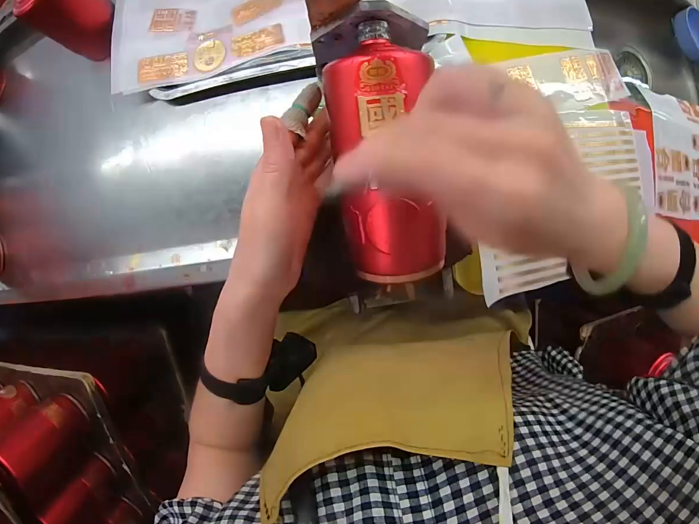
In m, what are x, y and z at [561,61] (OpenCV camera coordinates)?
(0.251, -0.236, 0.326)

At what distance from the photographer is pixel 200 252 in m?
0.364

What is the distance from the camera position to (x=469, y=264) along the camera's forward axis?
0.356 m

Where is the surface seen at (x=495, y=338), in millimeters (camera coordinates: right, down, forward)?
(126, 69, 295)

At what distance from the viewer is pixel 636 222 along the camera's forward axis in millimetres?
161

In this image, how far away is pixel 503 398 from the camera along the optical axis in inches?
8.65

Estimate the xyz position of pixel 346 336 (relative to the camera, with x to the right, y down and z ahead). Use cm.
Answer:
(-0.3, 7.7, 36.6)

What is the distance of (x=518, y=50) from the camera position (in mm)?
323

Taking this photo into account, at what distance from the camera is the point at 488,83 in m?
0.135

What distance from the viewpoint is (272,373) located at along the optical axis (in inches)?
12.80

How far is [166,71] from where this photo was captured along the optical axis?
0.331 metres

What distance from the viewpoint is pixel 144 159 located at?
1.174ft

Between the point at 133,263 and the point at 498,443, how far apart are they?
40.2 centimetres

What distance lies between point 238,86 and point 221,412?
1.053 feet

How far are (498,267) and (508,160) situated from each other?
0.805 feet
